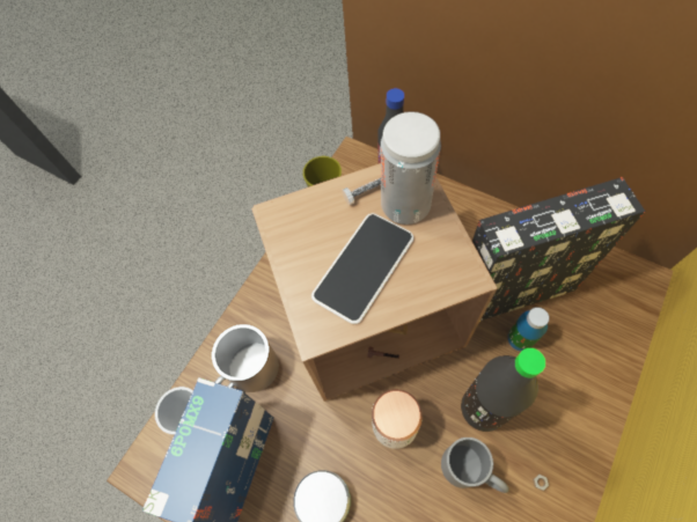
Tell me by how much the can at (396, 418) is farther from the camera than the jar at (409, 167). [centimetres] Reply in plain English.

16.1 centimetres, approximately.

which is deeper pixel (217, 211) or the bottle at (528, 329)
Reply in plain English.

The farther one is pixel (217, 211).

Guess how far the box at (552, 243) is from the lens. [centimetres] Reply in plain English.

Depth: 67.6 centimetres.

Does the gap between the lens and pixel (381, 387) exceed 150 centimetres? Yes or no?

no

Depth ordering question: pixel (378, 405) in front of pixel (335, 387) relative to the camera? Yes or no?

yes

Do you think pixel (180, 389) or pixel (188, 339) is closer to the camera? Reply in plain English.

Looks like pixel (180, 389).

Checking: how far is pixel (257, 337) from my camera right now (centimetres)? Reply in plain English.

About 87.3 centimetres.

